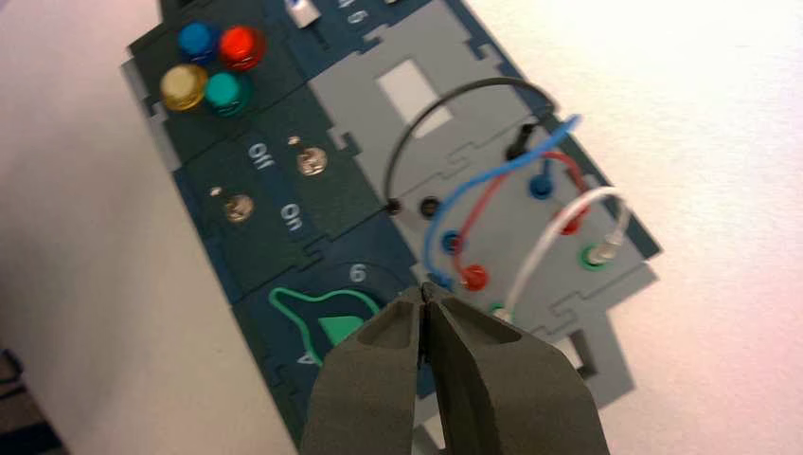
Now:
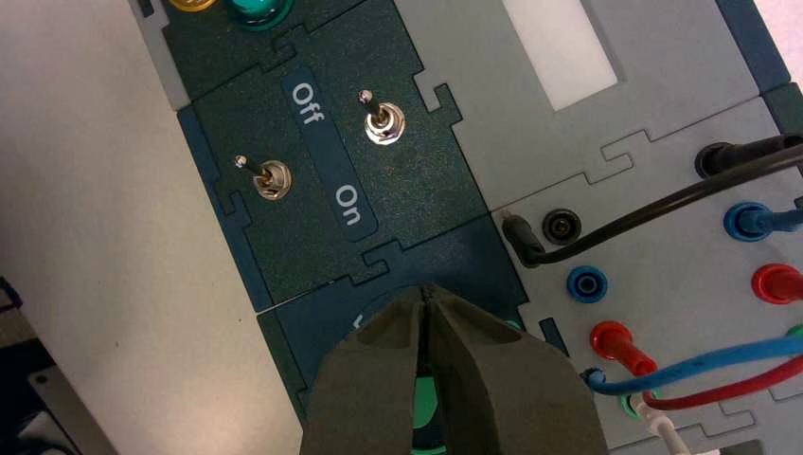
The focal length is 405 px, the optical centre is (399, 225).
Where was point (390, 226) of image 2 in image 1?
[320, 226]
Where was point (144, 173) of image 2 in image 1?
[139, 242]
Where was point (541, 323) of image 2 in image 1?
[428, 275]
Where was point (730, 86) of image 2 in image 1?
[513, 111]
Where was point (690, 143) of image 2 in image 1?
[499, 146]
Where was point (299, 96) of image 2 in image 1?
[256, 152]
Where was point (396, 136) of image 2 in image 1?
[321, 168]
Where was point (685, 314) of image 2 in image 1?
[517, 251]
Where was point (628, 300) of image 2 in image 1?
[481, 249]
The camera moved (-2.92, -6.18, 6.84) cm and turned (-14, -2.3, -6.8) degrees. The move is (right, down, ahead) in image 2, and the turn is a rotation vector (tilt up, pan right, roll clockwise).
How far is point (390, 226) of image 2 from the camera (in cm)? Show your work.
Match in image 1: (320, 226)
Lens distortion: small
With the camera's turn undone = (320, 226) rotated by (14, 2.3, 6.8) degrees = (341, 117)
Disparity in y = 117 - 226 = -109 px
Pixels from centre = 117 - 225 = -108 px
Depth = (focal length × move down - pixels from centre × move ahead) / disparity = (405 × (-6.18) - (-108) × 6.84) / (-109) = (-2502.9 - (-738.72)) / (-109) = -1764.18 / (-109) = 16.2 cm
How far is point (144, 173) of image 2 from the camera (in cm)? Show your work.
Match in image 1: (139, 242)
Lens distortion: small
With the camera's turn undone = (139, 242) rotated by (14, 2.3, 6.8) degrees = (160, 112)
Disparity in y = 112 - 173 = -61 px
Pixels from centre = 112 - 225 = -113 px
Depth = (focal length × move down - pixels from centre × move ahead) / disparity = (405 × (-6.18) - (-113) × 6.84) / (-61) = (-2502.9 - (-772.92)) / (-61) = -1729.98 / (-61) = 28.4 cm
